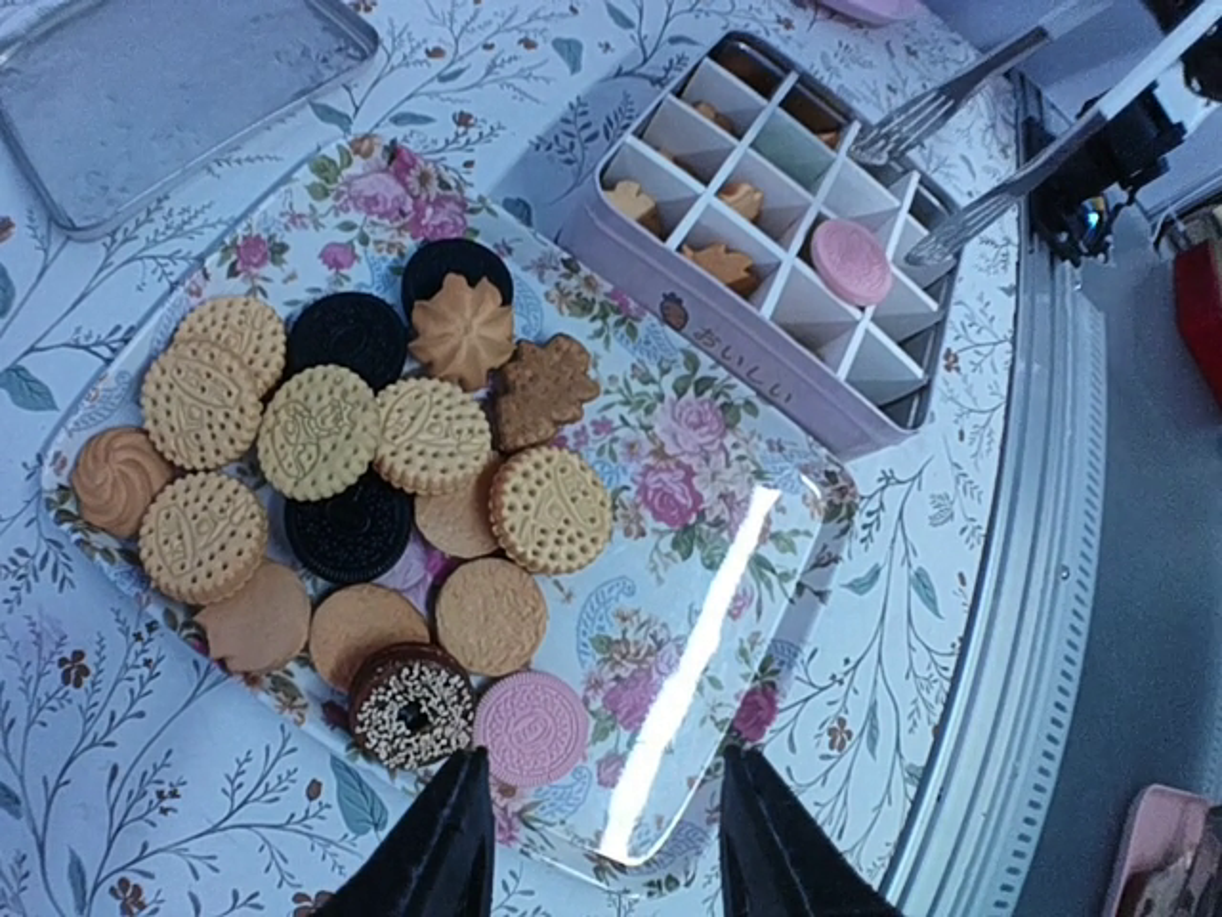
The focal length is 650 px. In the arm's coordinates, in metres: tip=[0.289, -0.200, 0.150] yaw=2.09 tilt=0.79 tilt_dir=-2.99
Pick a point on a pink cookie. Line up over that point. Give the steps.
Pink cookie: at (531, 721)
Spot straight below the gripper: (476, 696)
Offset right in the image ~ 0.020 m
Offset up in the image ~ -0.009 m
Image right, in the arm's axes = (cos(yaw), sin(yaw)) = (cos(2.09), sin(2.09)) = (-0.496, 0.868)
Image up, in the arm's axes = (-sin(yaw), cos(yaw)) = (-0.868, -0.496)
Move = offset right * image right + offset up * image up = 0.020 * (-0.496, 0.868) + (-0.009) * (-0.868, -0.496) = (-0.002, 0.022) m
Goal = tip + move = (0.289, -0.200) + (-0.002, 0.022) = (0.287, -0.178) m
Length of the move = sqrt((-0.002)**2 + 0.022**2) = 0.022 m
Already lined up (within 0.02 m)? 0.022 >= 0.02, so no
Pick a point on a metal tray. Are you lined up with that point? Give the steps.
Metal tray: at (125, 94)
Spot straight below the gripper: (476, 696)
Offset right in the image ~ -0.206 m
Offset up in the image ~ 0.260 m
Image right, in the arm's axes = (cos(yaw), sin(yaw)) = (cos(2.09), sin(2.09)) = (-0.496, 0.868)
Image up, in the arm's axes = (-sin(yaw), cos(yaw)) = (-0.868, -0.496)
Move = offset right * image right + offset up * image up = -0.206 * (-0.496, 0.868) + 0.260 * (-0.868, -0.496) = (-0.124, -0.308) m
Goal = tip + move = (0.289, -0.200) + (-0.124, -0.308) = (0.165, -0.508) m
Length of the move = sqrt((-0.124)**2 + (-0.308)**2) = 0.332 m
Lined up (within 0.02 m)? 0.332 >= 0.02, so no
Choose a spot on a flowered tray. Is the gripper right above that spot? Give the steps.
Flowered tray: at (676, 631)
Spot straight below the gripper: (476, 696)
Offset right in the image ~ 0.082 m
Offset up in the image ~ 0.025 m
Image right, in the arm's axes = (cos(yaw), sin(yaw)) = (cos(2.09), sin(2.09)) = (-0.496, 0.868)
Image up, in the arm's axes = (-sin(yaw), cos(yaw)) = (-0.868, -0.496)
Move = offset right * image right + offset up * image up = 0.082 * (-0.496, 0.868) + 0.025 * (-0.868, -0.496) = (-0.062, 0.059) m
Goal = tip + move = (0.289, -0.200) + (-0.062, 0.059) = (0.227, -0.141) m
Length of the move = sqrt((-0.062)**2 + 0.059**2) = 0.086 m
Lined up (within 0.02 m)? 0.086 >= 0.02, so no
